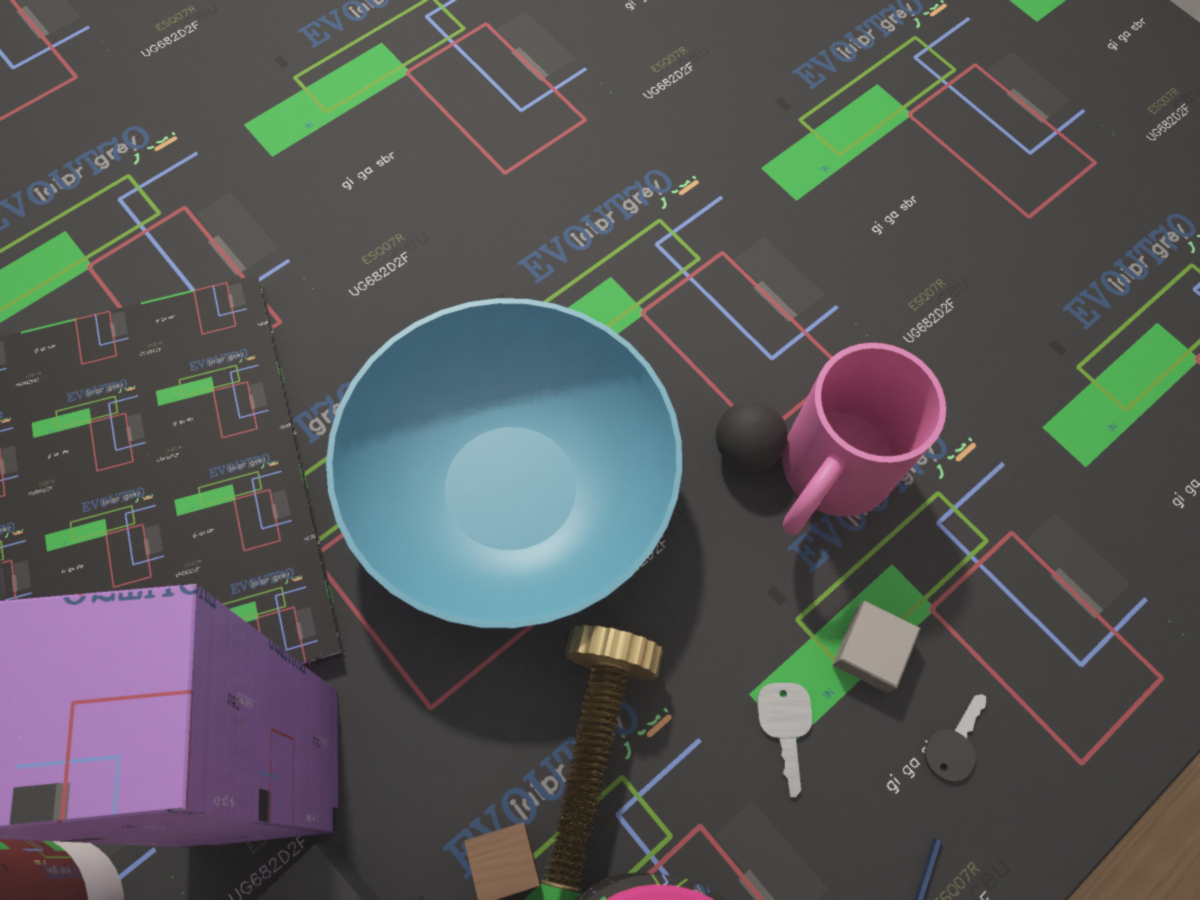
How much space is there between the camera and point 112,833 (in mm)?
360

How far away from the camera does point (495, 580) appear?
1.784 ft

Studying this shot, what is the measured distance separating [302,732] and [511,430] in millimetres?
207

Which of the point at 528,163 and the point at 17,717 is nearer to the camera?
the point at 17,717

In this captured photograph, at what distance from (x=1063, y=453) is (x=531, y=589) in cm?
31.8

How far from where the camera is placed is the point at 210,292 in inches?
23.69

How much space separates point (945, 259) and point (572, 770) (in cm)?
38.8

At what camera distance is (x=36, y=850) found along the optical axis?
17.09 inches

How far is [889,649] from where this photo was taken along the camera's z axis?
0.527 m

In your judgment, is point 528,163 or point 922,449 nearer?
point 922,449

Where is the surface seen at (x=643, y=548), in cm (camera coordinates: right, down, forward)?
(2.2, 5.0, 51.6)

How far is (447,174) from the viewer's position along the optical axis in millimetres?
653

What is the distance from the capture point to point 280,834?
0.471 metres

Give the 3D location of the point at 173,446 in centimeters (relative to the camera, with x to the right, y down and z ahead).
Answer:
(-23.6, -0.2, 56.4)

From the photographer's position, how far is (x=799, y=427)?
1.780ft

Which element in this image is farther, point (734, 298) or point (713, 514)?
point (734, 298)

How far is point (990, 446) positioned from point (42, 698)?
1.617 feet

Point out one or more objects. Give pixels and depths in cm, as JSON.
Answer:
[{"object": "block", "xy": [502, 862], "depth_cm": 47.4}, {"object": "bolt", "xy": [594, 735], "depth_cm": 49.6}]
